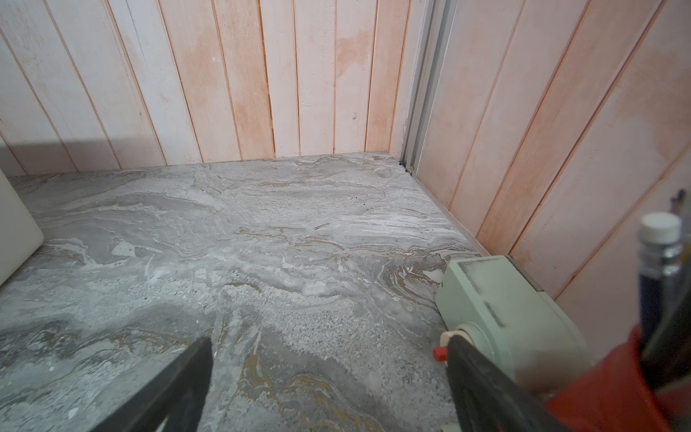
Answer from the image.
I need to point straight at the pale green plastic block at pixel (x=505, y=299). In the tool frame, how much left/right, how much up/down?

0.130 meters to the right, then 0.044 meters down

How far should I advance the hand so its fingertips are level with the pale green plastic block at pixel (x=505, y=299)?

0.066 meters

